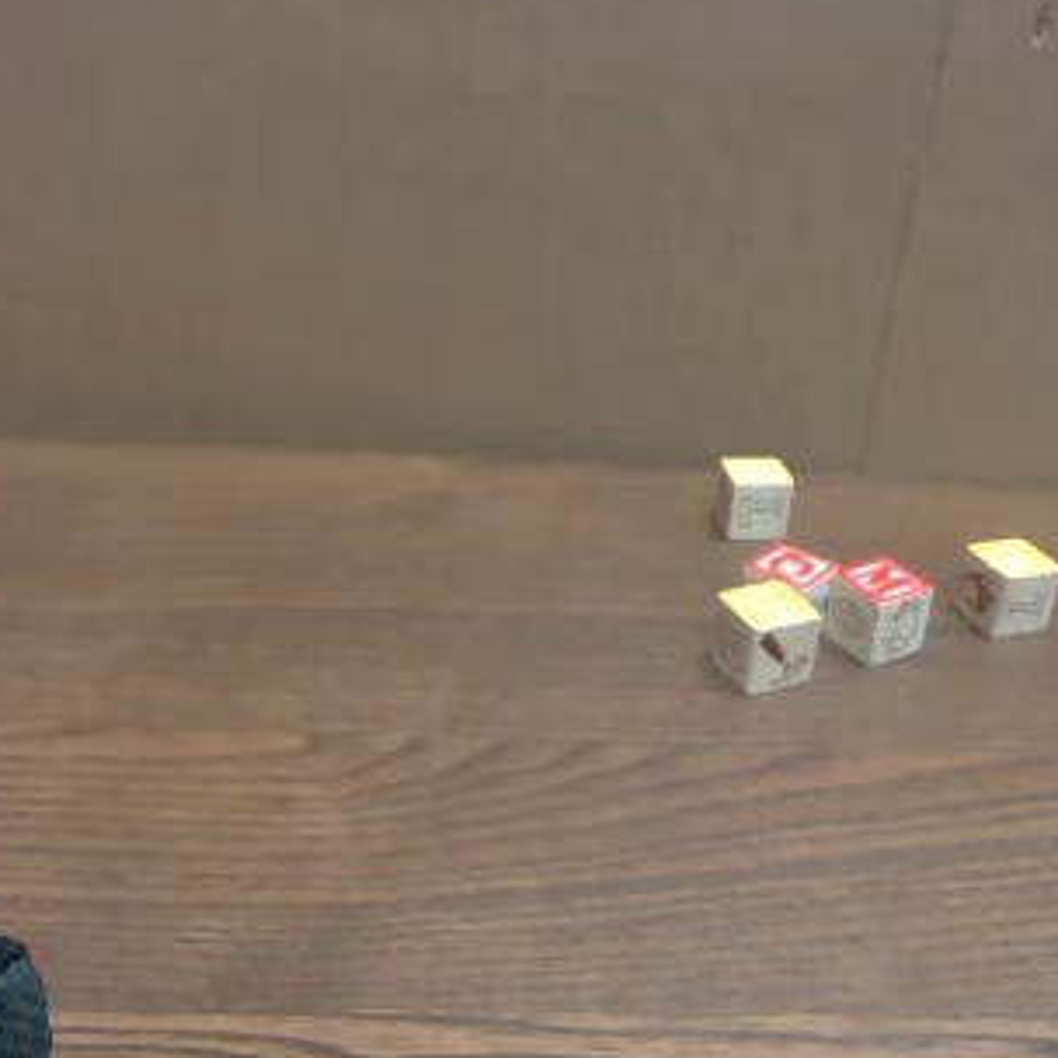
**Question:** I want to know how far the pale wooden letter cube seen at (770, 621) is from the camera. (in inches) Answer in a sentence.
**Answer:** Seen from the camera, the pale wooden letter cube seen at (770, 621) lies at a depth of 16.7 in.

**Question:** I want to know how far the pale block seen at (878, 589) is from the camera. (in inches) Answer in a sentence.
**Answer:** Seen from the camera, the pale block seen at (878, 589) lies at a depth of 17.7 in.

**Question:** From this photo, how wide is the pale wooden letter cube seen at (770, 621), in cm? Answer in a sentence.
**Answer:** A grasp on the pale wooden letter cube seen at (770, 621) requires a jaw opening of about 3.9 cm.

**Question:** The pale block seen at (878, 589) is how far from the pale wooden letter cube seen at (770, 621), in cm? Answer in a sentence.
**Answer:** The distance from the pale wooden letter cube seen at (770, 621) to the pale block seen at (878, 589) is 5.4 cm.

